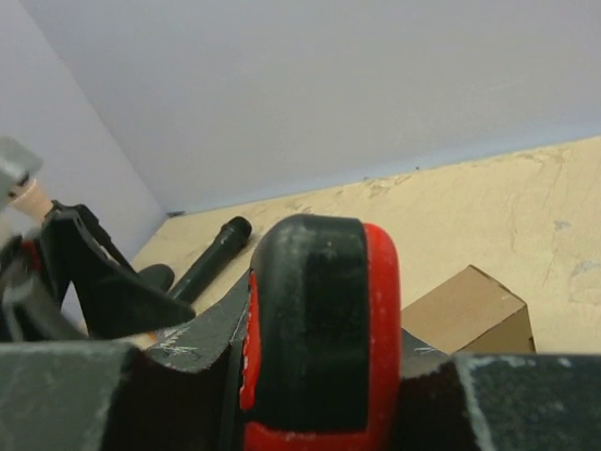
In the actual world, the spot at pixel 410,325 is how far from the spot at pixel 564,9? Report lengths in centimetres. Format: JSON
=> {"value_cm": 46.4}
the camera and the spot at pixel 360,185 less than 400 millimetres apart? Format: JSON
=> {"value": false}
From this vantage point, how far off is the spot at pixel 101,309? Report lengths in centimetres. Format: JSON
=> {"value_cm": 30.6}
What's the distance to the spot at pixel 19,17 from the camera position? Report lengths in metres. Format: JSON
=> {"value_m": 0.776}
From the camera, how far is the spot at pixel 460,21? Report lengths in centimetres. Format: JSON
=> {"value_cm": 56.8}
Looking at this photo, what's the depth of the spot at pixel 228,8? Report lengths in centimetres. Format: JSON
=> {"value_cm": 66.0}
